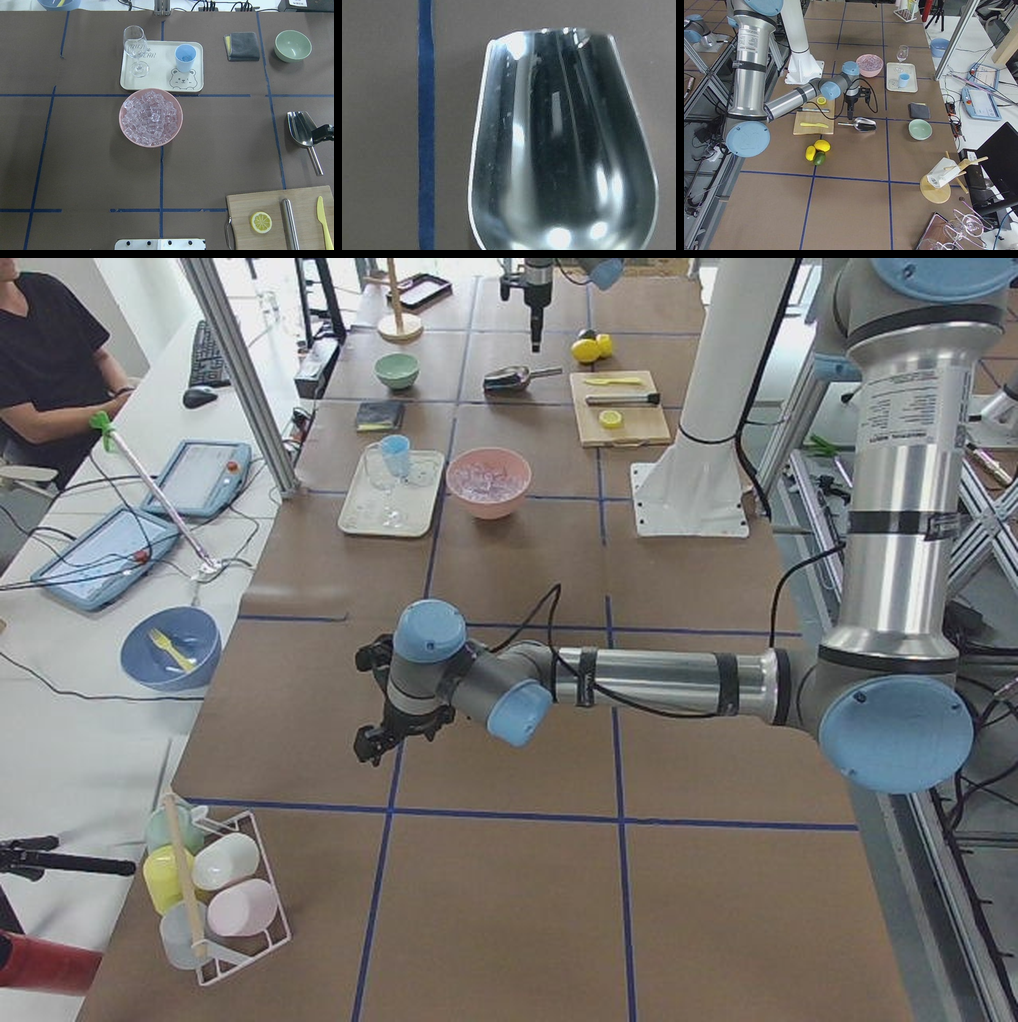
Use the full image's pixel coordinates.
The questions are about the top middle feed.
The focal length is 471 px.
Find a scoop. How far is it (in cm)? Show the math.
Location: (564, 179)
Edges: (468, 210), (657, 210)
Apparent size = 657 − 468 = 189 px
Actual size ≈ 11.0 cm
Depth = focal length × actual size ÷ apparent size = 471 × 11.0 ÷ 189 = 27.4 cm
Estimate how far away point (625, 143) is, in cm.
27.7
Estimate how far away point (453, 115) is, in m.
0.28
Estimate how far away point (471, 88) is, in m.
0.28
